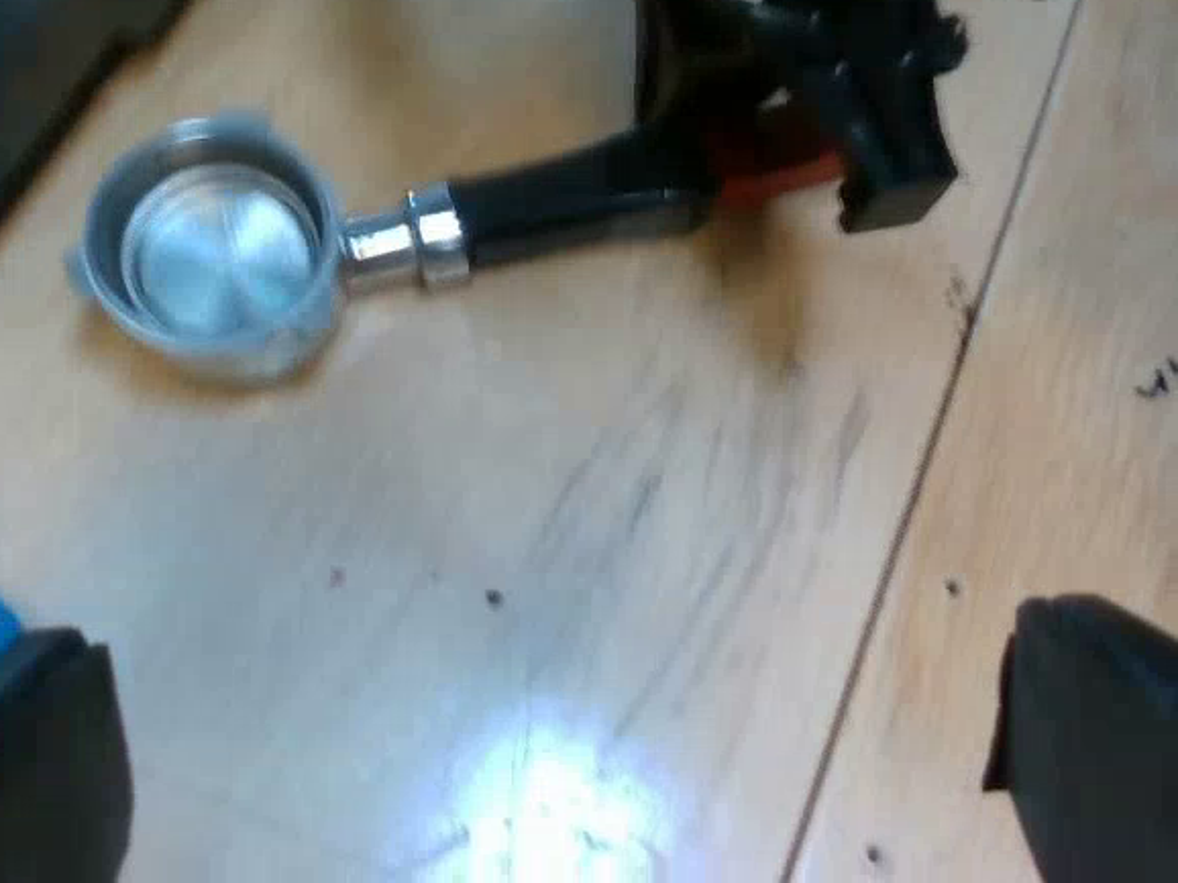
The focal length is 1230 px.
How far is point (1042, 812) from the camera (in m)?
0.10
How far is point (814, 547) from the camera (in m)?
0.31
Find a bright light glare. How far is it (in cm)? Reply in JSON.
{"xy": [547, 802], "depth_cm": 28.3}
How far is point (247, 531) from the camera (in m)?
0.30
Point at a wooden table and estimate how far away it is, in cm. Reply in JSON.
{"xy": [689, 516], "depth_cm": 31.5}
